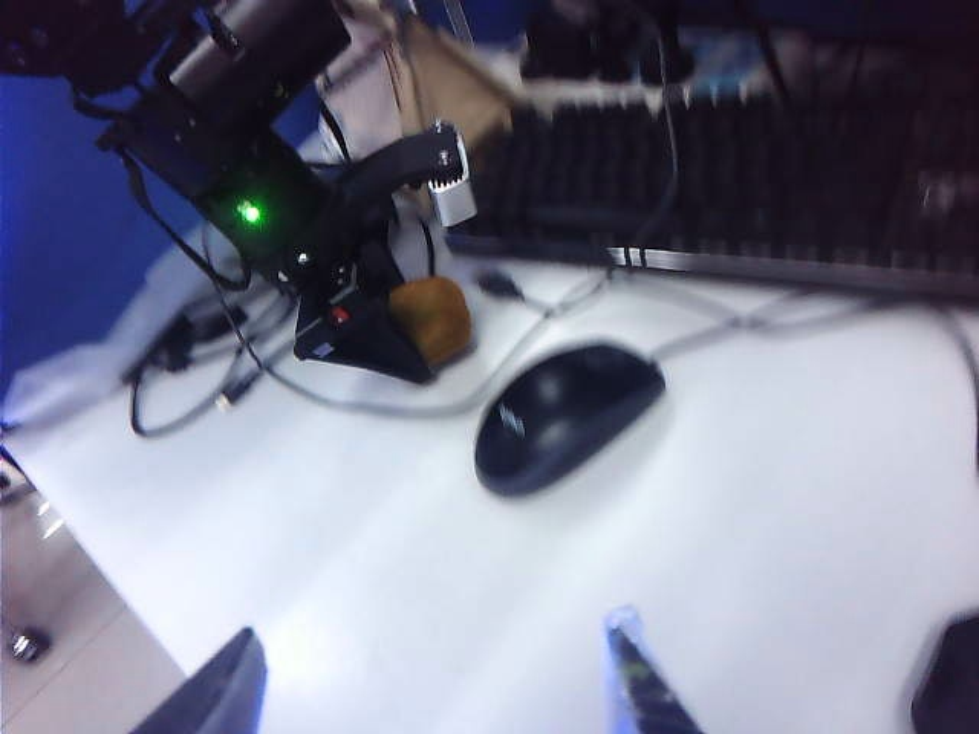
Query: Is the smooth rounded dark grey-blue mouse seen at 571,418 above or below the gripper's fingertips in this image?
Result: above
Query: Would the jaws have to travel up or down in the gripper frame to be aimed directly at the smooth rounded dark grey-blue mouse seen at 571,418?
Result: down
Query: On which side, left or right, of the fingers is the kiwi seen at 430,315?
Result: left
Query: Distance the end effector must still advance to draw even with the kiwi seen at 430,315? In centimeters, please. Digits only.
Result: 30.3
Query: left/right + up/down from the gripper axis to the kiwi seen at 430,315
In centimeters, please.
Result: left: 3.8, then down: 10.8
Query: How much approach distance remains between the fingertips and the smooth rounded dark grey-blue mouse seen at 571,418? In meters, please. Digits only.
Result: 0.214
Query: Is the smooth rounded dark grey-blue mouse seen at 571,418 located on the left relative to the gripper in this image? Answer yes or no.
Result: no
